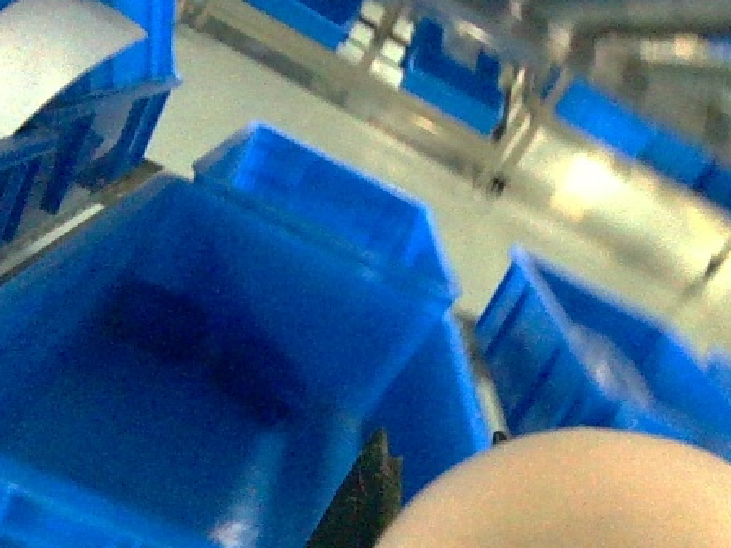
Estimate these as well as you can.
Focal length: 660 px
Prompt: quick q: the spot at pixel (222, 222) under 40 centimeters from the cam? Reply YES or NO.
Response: NO

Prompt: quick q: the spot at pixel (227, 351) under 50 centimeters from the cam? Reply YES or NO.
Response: NO

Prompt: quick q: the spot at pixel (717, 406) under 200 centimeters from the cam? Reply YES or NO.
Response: YES

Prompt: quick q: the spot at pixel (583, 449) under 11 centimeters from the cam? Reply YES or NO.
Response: YES

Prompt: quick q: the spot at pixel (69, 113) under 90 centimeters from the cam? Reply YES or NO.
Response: YES

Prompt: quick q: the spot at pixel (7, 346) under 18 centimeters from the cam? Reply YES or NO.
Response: NO

